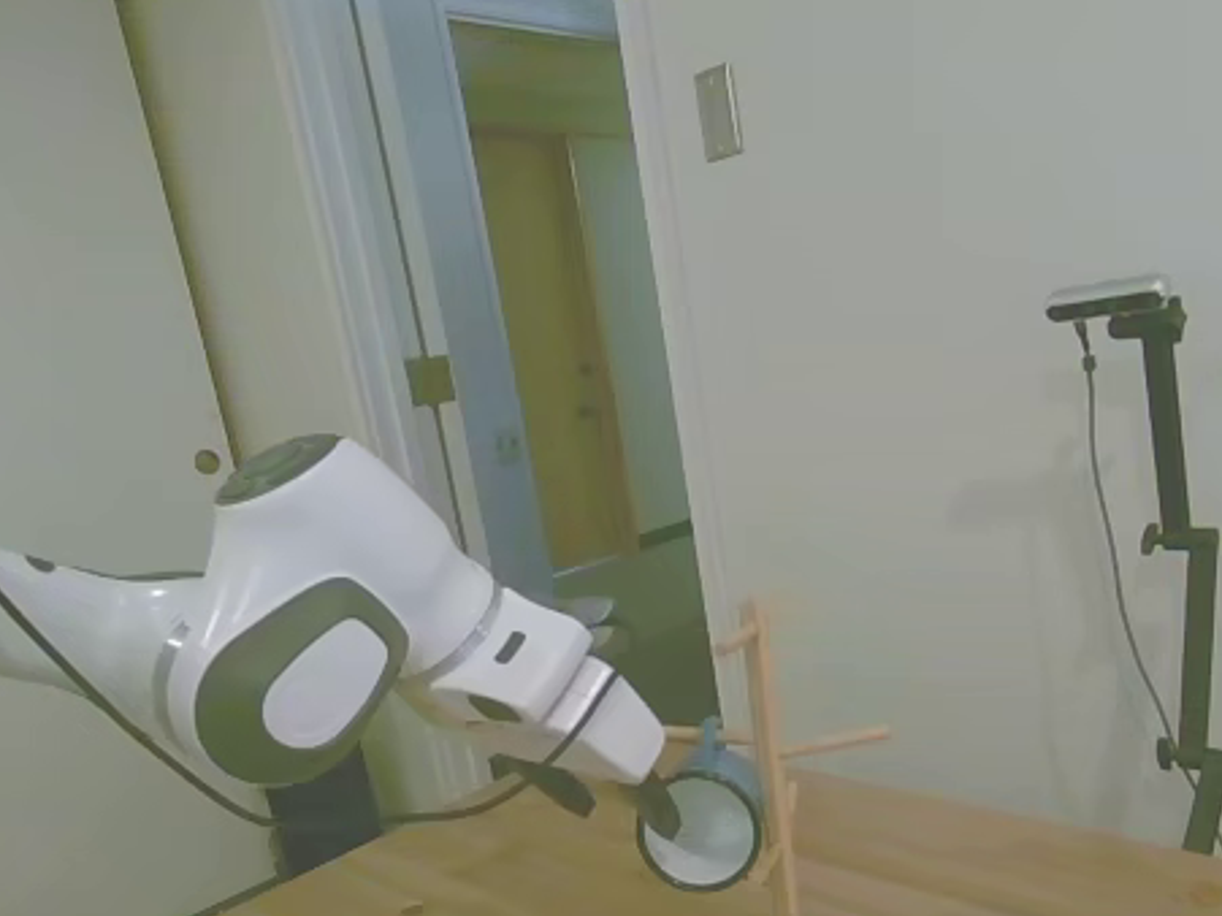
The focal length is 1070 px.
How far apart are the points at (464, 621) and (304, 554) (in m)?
0.096
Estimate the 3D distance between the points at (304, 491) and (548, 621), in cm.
14.8
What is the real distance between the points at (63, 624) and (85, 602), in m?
0.015
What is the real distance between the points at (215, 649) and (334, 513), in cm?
8.6
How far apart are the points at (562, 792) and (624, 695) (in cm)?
17.9
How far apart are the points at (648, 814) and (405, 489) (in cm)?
26.6
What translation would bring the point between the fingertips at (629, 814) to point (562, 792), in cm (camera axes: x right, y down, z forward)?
-4.9, -1.5, 0.2
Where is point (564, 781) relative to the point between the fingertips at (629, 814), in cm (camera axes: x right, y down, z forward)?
-4.7, -2.3, 0.3
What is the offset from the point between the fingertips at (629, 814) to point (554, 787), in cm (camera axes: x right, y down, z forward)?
-5.4, -2.0, -0.4
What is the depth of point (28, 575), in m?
0.535
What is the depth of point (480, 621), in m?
0.606
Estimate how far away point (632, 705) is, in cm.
62.7
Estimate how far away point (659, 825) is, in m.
0.720
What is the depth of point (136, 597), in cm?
58.0
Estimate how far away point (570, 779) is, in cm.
77.5
